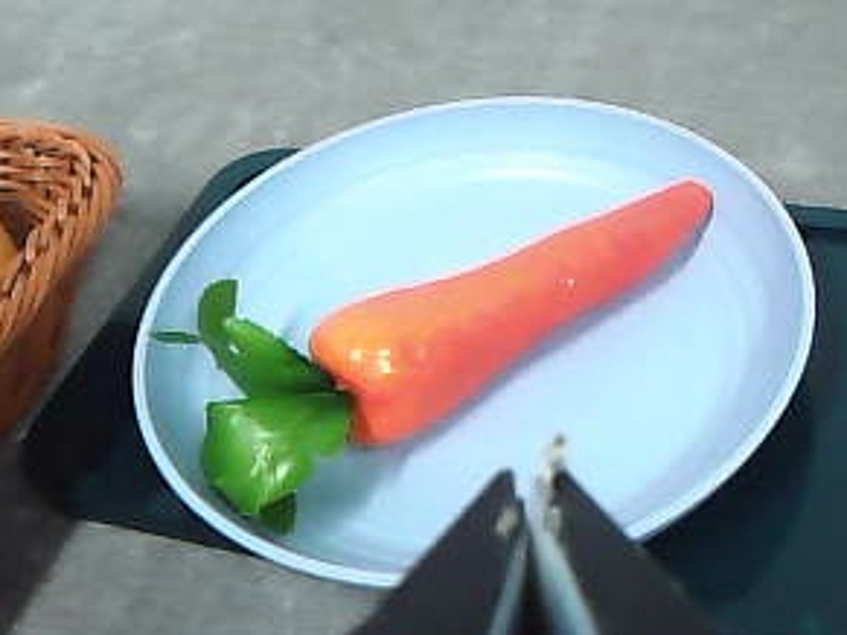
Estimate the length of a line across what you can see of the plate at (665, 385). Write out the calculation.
Actual span ~ 19.3 cm
Edge pixels: (135, 395), (811, 271)
Span in pixels = sqrt((811 - 135)**2 + (395 - 271)**2) = 687 px
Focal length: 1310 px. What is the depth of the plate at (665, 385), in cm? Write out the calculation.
Distance = focal length * actual span / span in pixels = 1310 * 19.3 / 687 = 36.8 cm
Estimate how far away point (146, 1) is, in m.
0.593
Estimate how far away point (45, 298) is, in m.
0.369
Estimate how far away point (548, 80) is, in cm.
51.5
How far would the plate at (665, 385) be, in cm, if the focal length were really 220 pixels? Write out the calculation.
Distance = focal length * actual span / span in pixels = 220 * 19.3 / 687 = 6.2 cm
